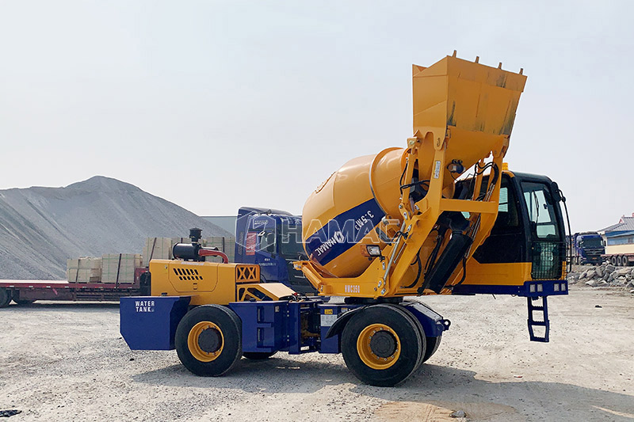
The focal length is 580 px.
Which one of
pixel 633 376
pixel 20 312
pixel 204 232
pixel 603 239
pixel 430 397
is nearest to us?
pixel 430 397

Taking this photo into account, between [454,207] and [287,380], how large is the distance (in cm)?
369

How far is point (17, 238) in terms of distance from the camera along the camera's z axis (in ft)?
144

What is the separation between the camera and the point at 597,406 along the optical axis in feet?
23.6

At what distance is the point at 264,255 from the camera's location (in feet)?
62.1

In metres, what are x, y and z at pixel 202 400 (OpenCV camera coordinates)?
(-1.50, 2.49, 7.61)

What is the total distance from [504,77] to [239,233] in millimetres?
13309

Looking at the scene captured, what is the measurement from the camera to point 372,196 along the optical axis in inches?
344

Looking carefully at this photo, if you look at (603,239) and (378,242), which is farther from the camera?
(603,239)

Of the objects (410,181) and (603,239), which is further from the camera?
(603,239)

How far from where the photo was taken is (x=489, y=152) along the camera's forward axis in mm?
8398

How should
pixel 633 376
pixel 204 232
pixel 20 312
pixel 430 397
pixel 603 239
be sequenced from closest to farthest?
pixel 430 397 < pixel 633 376 < pixel 20 312 < pixel 603 239 < pixel 204 232

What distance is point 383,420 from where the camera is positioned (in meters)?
6.54

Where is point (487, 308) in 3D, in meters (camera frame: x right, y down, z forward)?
(6.02, 3.44, 20.45)

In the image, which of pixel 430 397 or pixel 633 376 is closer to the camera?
pixel 430 397

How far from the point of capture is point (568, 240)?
8883 millimetres

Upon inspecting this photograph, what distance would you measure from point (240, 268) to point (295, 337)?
1.53 metres

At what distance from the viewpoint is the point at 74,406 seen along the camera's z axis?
7.18 metres

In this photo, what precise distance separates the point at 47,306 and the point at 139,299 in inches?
533

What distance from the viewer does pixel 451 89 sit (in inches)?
305

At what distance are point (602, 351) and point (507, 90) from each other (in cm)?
624

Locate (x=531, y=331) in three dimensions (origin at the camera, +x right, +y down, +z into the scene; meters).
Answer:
(3.20, 1.80, 8.66)

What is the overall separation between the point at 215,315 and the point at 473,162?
4660 millimetres
